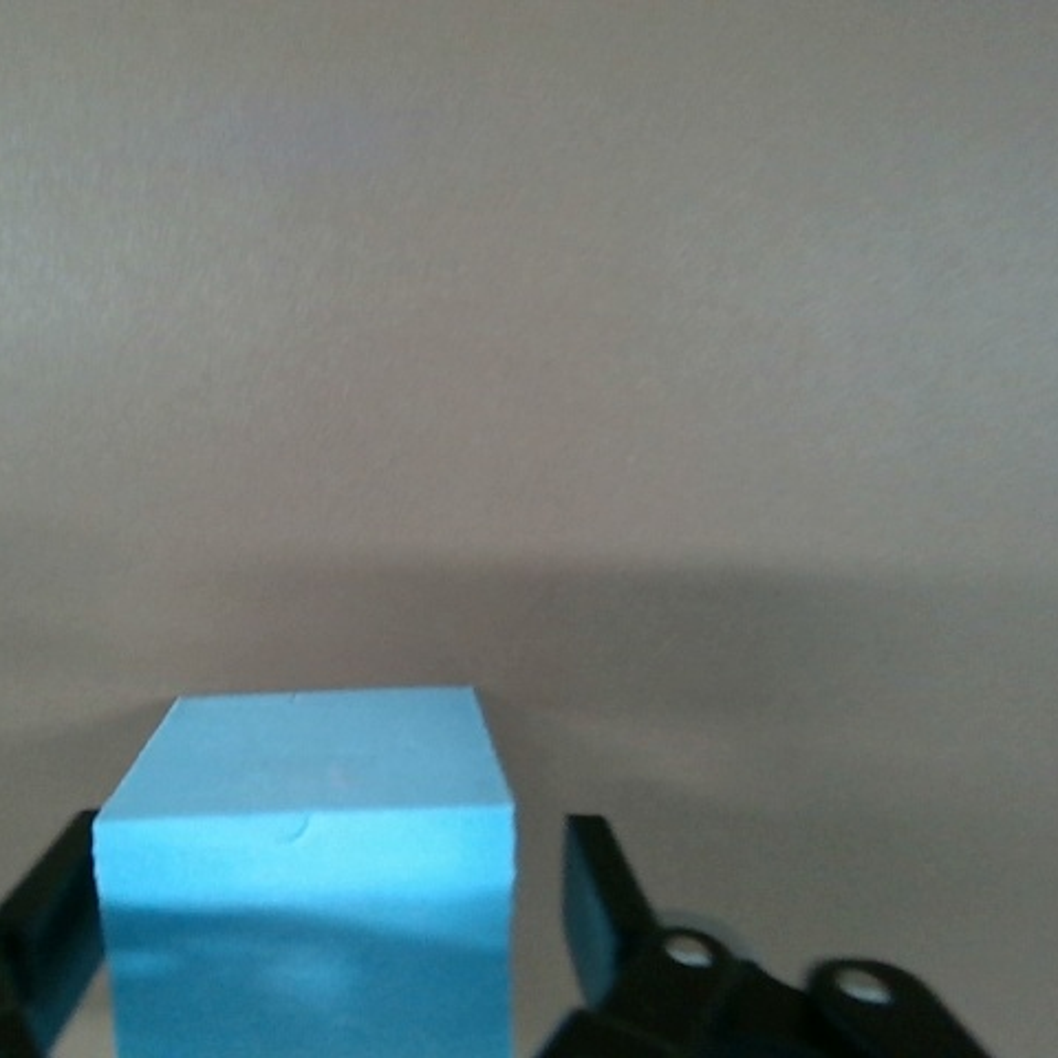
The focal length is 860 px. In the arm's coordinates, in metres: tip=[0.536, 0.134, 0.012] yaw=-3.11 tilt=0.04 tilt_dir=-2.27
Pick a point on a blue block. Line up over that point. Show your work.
Blue block: at (303, 882)
Where the gripper would land: (350, 842)
Error right in the image ≈ -0.006 m
Error up in the image ≈ 0.013 m (as if seen from straight overhead; perspective puts the point's pixel below the landing spot)
Image right, in the arm's axes = (cos(yaw), sin(yaw)) = (cos(-3.11), sin(-3.11)) = (-1.000, -0.032)
Image up, in the arm's axes = (-sin(yaw), cos(yaw)) = (0.032, -1.000)
Move = error right · image right + error up · image up = -0.006 · (-1.000, -0.032) + 0.013 · (0.032, -1.000) = (0.006, -0.013) m
Target = tip + move = (0.536, 0.134) + (0.006, -0.013) = (0.542, 0.121) m
Distance to move = √(0.006² + (-0.013)²) = 0.014 m
Lined up before the move (within 0.02 m)? 0.014 < 0.02, so yes
